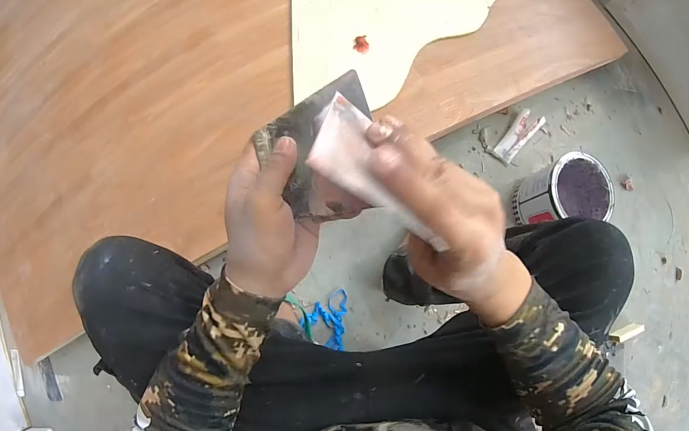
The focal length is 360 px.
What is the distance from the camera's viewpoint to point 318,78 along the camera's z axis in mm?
735

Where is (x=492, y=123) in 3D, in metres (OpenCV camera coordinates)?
(0.363, -0.231, 0.823)

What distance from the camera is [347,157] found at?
7.70 inches

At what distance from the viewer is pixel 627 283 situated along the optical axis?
344 millimetres

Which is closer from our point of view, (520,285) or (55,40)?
(520,285)

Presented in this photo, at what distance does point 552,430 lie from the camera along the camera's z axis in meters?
0.282

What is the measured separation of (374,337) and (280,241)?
0.567 metres

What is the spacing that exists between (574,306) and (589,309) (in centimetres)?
2.1

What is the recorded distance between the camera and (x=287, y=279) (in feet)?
0.950

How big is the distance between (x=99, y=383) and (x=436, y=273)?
1.017 metres

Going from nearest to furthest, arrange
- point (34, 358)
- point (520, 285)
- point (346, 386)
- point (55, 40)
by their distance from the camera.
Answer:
point (520, 285), point (346, 386), point (34, 358), point (55, 40)

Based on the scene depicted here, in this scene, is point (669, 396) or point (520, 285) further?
point (669, 396)

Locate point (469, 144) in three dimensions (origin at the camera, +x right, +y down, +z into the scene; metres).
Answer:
(0.295, -0.171, 0.816)

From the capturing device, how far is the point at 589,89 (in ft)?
2.675

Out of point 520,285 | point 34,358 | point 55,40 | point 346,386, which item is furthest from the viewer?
point 55,40

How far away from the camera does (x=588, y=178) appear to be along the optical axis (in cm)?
66.3

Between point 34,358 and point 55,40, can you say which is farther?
point 55,40

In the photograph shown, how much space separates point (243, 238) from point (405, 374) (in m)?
0.244

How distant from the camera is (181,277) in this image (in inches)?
15.16

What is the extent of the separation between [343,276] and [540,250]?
0.450m

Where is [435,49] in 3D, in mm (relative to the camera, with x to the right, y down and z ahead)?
(201, -371, 730)

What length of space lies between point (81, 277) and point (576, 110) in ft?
3.630

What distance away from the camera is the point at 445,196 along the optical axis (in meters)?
0.201
